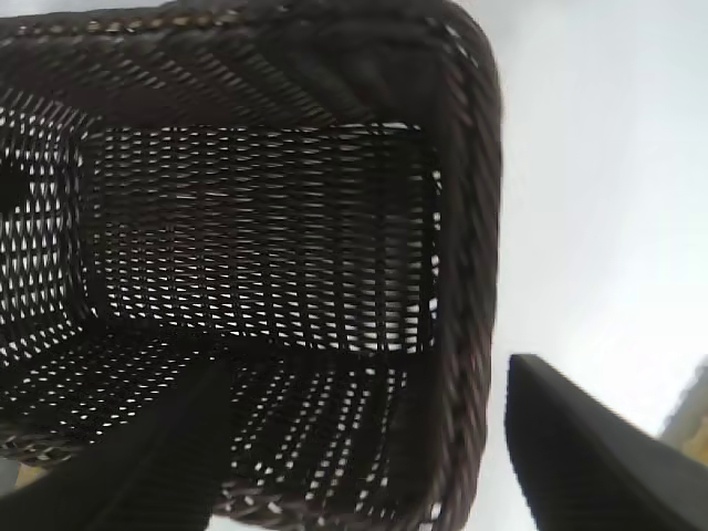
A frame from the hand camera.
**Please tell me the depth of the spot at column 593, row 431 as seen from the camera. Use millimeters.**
around 87 millimeters

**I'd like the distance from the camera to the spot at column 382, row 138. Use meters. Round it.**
around 0.32 meters

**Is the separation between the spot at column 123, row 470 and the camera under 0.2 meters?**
yes

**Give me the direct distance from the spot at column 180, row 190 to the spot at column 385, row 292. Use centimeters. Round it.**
around 15 centimeters

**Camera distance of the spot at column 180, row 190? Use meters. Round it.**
around 0.36 meters

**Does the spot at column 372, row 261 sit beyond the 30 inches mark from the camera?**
no

